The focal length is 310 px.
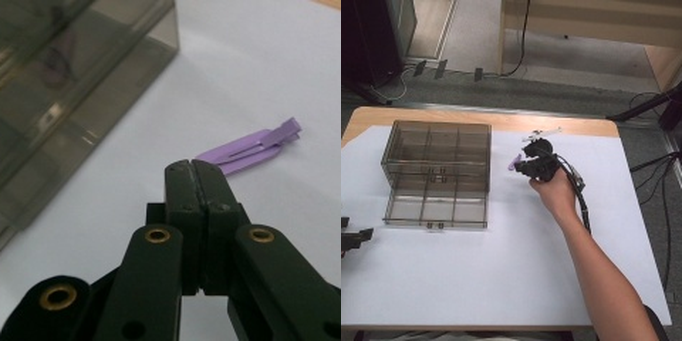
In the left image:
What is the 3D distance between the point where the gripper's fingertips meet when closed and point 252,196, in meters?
0.047

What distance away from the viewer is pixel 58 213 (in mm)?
153

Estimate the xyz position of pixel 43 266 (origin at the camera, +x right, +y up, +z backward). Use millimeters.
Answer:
(-60, -45, -143)

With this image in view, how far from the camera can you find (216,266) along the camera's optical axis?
0.079 metres

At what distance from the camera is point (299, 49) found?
0.584ft

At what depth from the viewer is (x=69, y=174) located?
0.157 m

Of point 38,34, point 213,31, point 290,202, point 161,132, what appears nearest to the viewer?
point 38,34

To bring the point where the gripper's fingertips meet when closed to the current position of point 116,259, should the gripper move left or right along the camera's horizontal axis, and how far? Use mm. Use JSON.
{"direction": "left", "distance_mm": 32}

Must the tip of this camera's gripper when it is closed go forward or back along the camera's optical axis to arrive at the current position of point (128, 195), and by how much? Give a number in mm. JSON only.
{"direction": "forward", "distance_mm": 41}

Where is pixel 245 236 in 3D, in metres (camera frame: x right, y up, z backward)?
(0.017, -0.015, -0.072)

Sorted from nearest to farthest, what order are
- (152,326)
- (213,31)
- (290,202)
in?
(152,326), (290,202), (213,31)

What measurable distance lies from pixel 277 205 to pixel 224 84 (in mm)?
74

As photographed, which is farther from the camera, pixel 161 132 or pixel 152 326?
pixel 161 132

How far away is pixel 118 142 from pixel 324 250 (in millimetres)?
112

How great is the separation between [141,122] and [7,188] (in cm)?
7.5

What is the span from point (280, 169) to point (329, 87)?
0.185ft

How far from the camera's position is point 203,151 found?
159mm

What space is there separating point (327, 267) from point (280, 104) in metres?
0.084

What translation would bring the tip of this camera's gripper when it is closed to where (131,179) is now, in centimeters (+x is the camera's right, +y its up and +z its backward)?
(-2.7, 0.4, -4.4)

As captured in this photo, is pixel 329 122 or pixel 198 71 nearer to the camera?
pixel 329 122

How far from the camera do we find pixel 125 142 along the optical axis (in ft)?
0.543

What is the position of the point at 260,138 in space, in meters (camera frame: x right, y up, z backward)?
(0.045, 0.016, -0.154)

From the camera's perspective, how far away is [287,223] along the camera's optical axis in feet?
0.459

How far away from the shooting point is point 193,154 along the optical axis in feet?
0.521

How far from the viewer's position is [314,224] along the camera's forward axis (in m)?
0.139

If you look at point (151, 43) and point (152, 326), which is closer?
point (152, 326)

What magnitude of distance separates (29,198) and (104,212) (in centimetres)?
3.5
